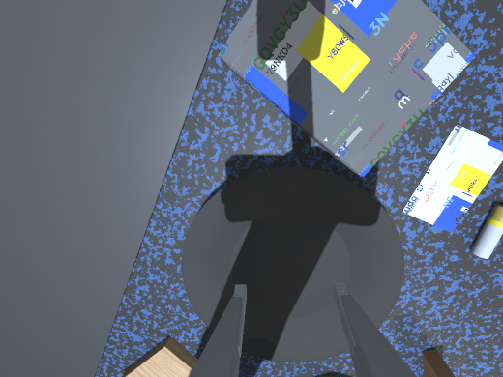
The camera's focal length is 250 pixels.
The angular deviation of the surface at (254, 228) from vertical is 88 deg.
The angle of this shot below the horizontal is 75 deg.
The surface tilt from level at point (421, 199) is 0 deg.
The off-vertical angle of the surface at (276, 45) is 90 deg.
